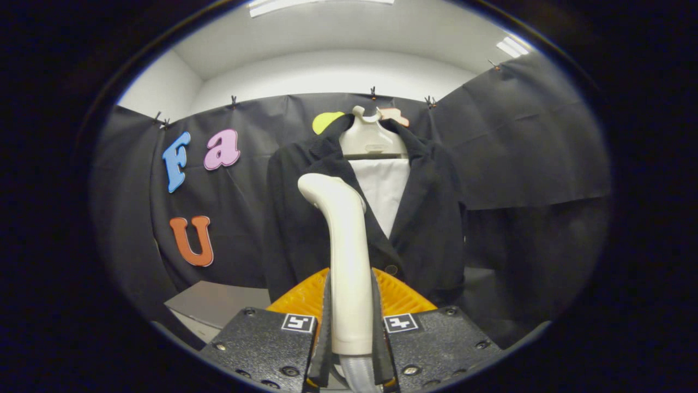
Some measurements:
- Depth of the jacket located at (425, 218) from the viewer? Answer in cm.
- 31.1 cm
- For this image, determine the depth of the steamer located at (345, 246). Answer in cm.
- 12.6 cm
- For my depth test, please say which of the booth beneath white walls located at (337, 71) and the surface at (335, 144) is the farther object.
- The booth beneath white walls located at (337, 71)
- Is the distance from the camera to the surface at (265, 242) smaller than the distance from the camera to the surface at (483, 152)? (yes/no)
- Yes
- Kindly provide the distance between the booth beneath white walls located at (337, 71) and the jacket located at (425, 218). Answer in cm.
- 115.2 cm
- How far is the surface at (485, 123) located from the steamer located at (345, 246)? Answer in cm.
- 87.7 cm
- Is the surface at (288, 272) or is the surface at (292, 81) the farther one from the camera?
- The surface at (292, 81)
